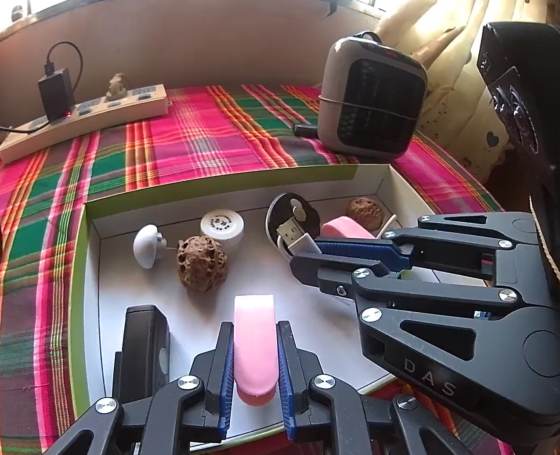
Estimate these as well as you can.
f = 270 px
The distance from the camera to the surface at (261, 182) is 18.7 centimetres.
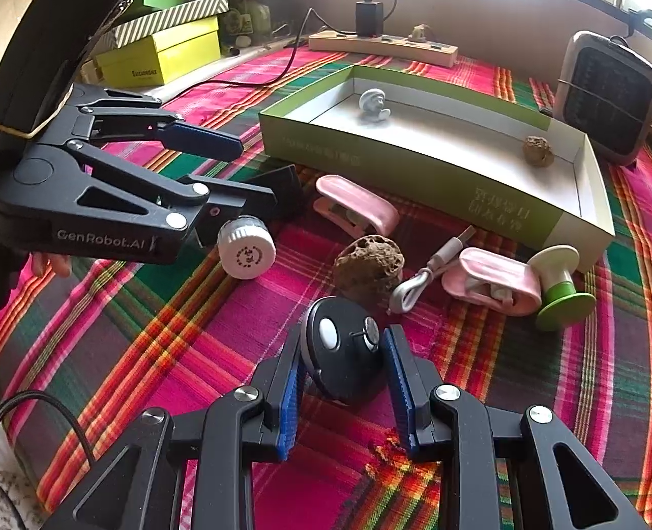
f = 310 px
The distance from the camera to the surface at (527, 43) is 39.0 centimetres.
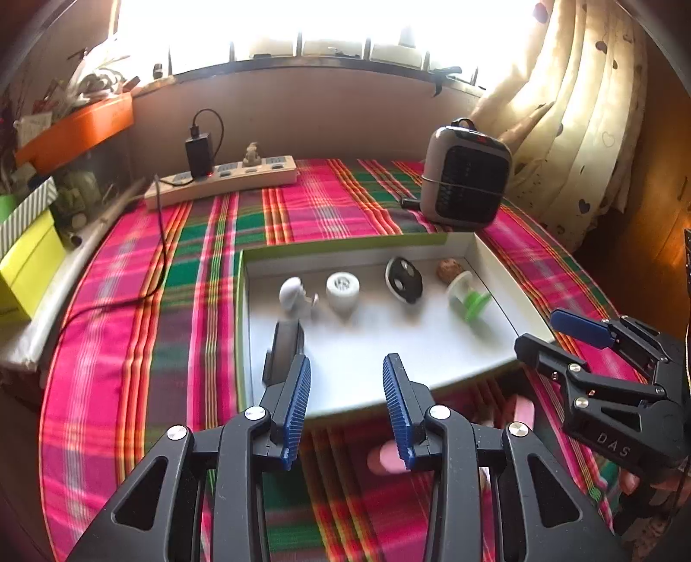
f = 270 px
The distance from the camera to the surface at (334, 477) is 13.4 centimetres.
